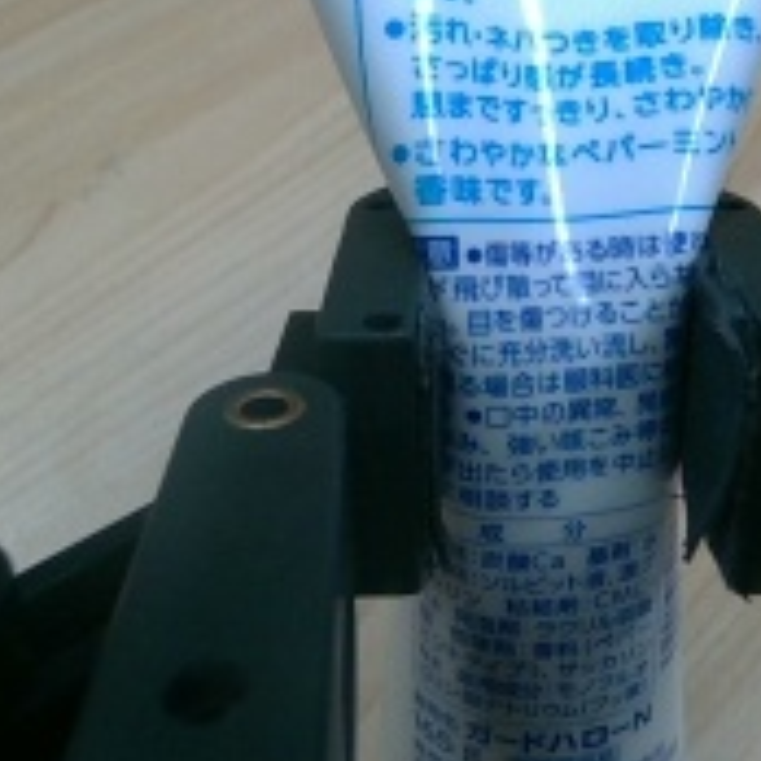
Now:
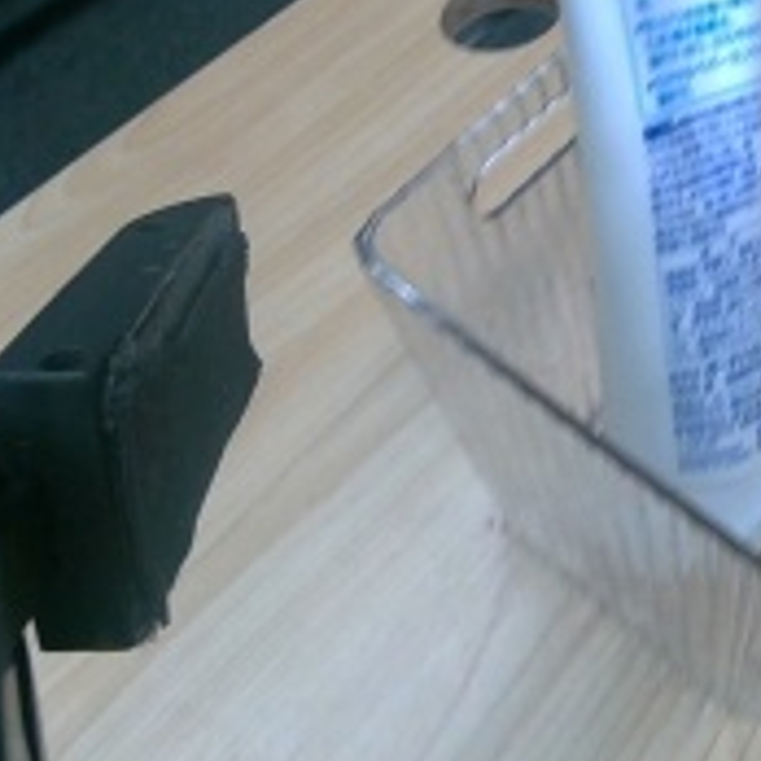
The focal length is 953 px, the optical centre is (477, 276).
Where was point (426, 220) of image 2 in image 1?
out of view
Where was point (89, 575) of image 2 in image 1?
on the gripper
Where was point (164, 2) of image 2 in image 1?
out of view
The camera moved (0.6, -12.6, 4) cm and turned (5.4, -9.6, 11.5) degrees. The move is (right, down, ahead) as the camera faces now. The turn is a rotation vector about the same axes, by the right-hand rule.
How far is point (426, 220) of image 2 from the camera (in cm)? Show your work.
In image 1: out of view, so can't triangulate
Depth ≈ 18.1 cm
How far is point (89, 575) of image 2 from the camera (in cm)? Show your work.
In image 1: it moves with the camera, so can't triangulate
Depth ≈ 7.4 cm
